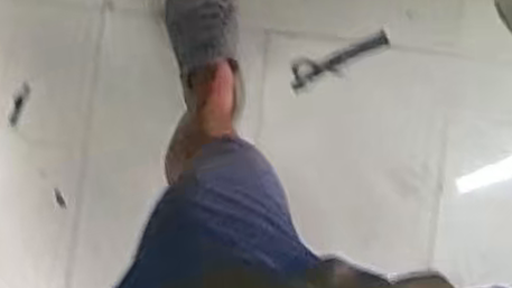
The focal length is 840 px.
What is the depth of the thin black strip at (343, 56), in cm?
147.7
